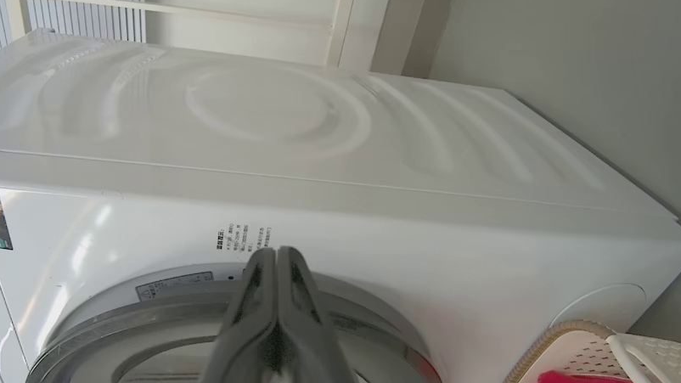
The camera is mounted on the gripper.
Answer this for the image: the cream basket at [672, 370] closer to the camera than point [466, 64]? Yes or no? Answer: yes
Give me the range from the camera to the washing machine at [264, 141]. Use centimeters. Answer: 48.0
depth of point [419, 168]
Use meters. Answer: 0.508
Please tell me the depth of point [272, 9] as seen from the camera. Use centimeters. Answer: 129.9
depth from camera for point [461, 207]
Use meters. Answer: 0.445
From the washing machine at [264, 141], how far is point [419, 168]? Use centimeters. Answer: 18.1
